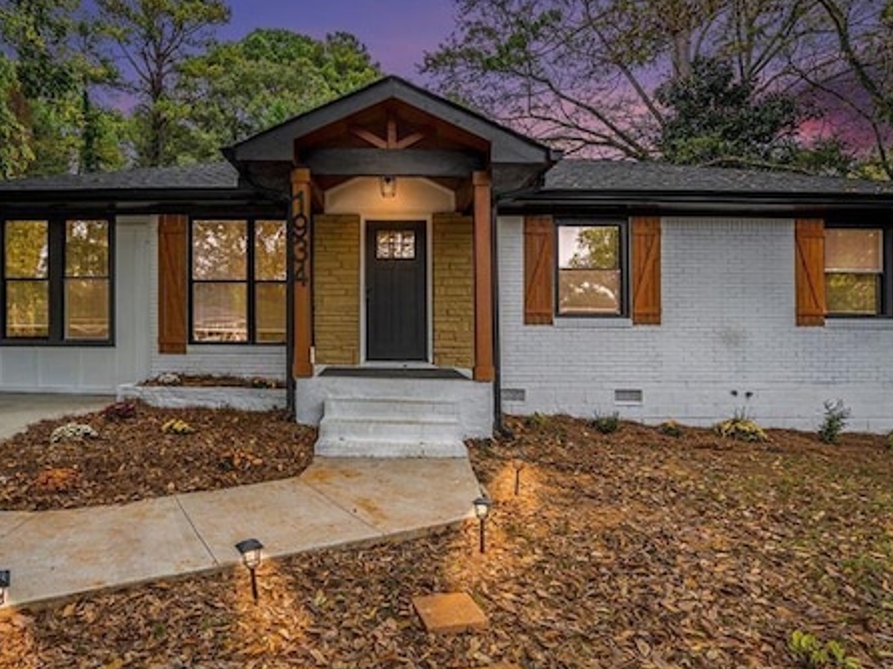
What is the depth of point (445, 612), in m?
2.844
